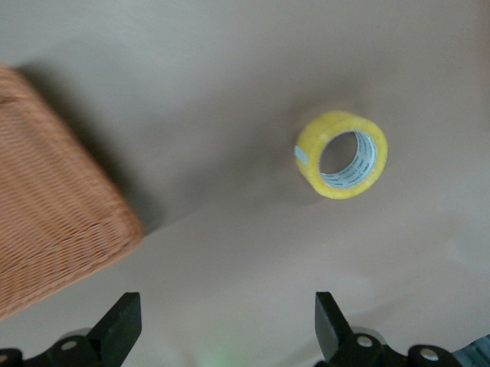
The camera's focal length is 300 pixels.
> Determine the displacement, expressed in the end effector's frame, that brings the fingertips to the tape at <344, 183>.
You'd move 14.6cm to the right, 4.4cm up and 25.6cm forward.
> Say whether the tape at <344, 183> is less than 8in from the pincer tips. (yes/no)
No.
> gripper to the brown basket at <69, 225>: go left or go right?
Going by the photo, left.
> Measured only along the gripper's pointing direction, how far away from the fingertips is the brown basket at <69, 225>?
Around 22.8cm to go.
